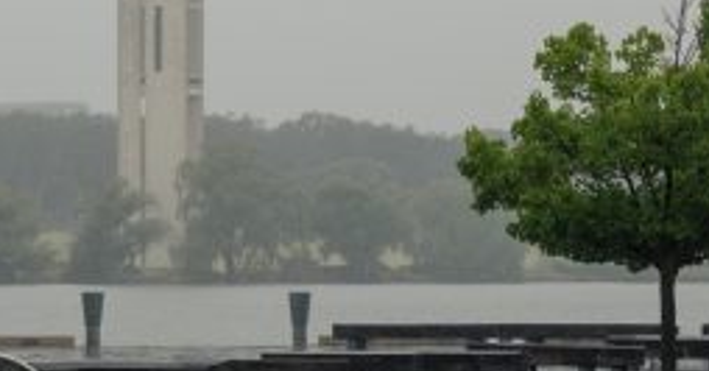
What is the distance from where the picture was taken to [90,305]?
70301mm

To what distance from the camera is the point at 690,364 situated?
213ft

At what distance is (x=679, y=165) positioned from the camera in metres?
42.2

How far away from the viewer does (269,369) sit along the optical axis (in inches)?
1735

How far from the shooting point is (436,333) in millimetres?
75823

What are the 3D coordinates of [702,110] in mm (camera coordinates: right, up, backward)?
(4339, 940, -42100)

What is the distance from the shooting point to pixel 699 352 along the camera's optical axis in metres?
54.8

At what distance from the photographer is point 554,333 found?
234 ft

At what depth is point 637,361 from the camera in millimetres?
52970

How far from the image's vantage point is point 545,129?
42332 millimetres
